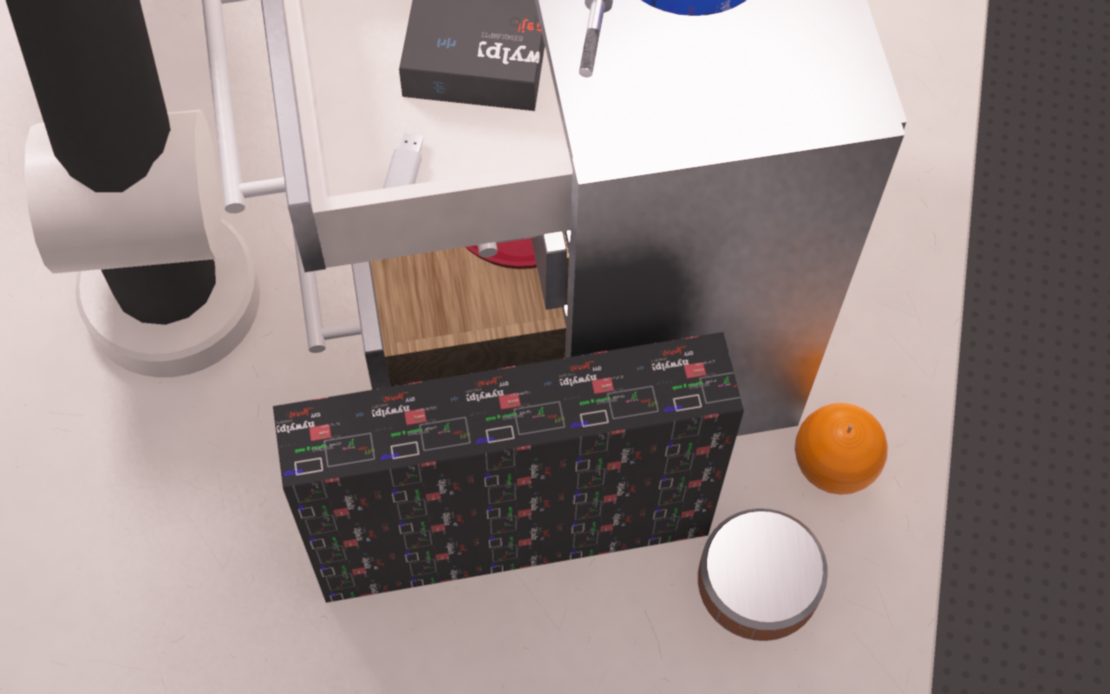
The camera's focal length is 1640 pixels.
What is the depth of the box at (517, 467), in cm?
96.4
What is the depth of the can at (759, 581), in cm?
110.2
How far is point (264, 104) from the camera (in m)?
1.294
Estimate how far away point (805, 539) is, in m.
1.103
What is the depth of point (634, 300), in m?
0.952
